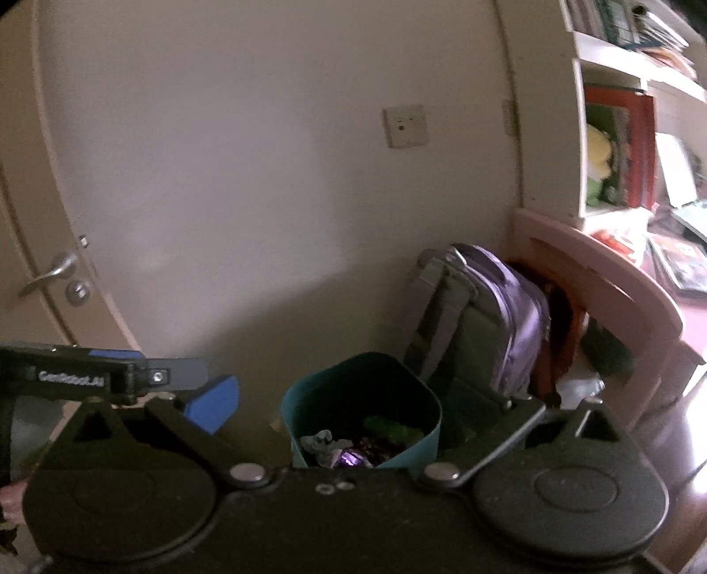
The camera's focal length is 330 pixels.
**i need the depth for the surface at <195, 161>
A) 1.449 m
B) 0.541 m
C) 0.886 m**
B) 0.541 m

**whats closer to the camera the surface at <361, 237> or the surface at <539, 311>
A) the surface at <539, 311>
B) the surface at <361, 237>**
A) the surface at <539, 311>

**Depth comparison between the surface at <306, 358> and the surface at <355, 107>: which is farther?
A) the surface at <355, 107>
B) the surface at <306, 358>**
B) the surface at <306, 358>

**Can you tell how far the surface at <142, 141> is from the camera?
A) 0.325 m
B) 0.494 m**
B) 0.494 m

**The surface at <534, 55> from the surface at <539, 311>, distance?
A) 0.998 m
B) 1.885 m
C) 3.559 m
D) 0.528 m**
D) 0.528 m

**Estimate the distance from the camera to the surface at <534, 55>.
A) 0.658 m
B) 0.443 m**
B) 0.443 m

